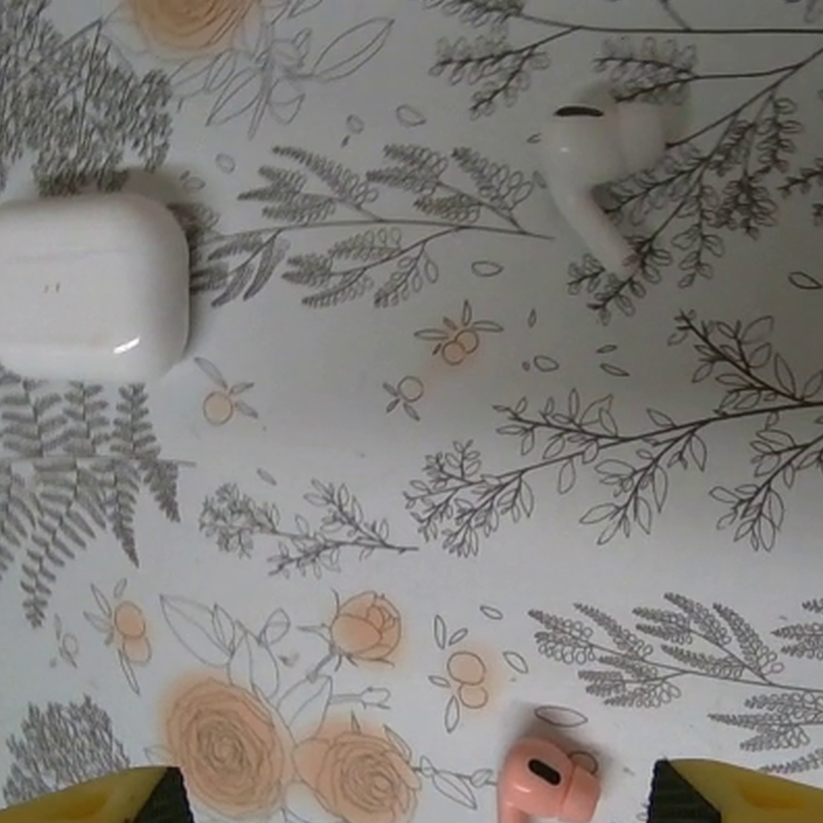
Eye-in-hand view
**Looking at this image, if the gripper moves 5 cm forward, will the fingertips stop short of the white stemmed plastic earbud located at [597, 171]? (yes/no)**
Yes.

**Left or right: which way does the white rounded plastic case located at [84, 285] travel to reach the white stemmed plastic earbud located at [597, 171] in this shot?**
right

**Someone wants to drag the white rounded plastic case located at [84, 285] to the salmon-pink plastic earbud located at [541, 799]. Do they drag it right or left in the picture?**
right

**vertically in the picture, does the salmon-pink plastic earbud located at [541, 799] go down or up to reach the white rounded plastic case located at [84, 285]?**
up

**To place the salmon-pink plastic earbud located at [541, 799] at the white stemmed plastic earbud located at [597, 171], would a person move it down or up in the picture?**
up

